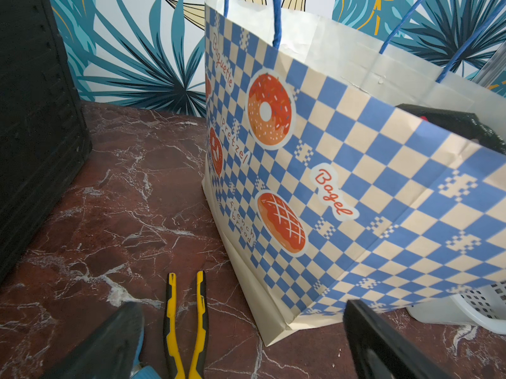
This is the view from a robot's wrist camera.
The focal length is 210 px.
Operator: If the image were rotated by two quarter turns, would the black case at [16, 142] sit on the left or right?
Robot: right
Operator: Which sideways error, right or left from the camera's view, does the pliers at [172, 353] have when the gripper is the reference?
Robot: left
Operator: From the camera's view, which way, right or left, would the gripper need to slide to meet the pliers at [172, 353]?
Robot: left
